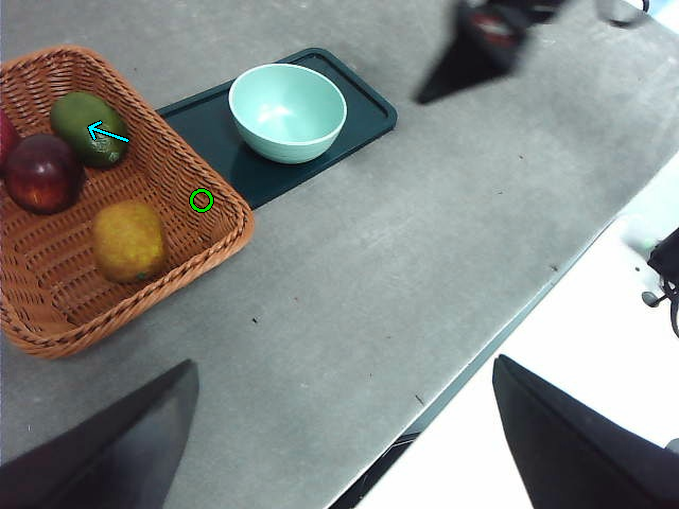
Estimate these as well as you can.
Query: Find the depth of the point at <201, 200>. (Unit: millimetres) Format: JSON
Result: {"value_mm": 433}
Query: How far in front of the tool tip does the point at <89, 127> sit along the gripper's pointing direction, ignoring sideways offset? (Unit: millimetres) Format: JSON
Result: {"value_mm": 338}
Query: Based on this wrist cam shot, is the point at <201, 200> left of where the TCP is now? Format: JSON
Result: {"value": true}
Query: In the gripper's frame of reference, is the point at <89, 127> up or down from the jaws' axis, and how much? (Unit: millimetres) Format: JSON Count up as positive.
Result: {"up_mm": 26}
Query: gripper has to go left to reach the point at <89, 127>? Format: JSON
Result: {"value": true}
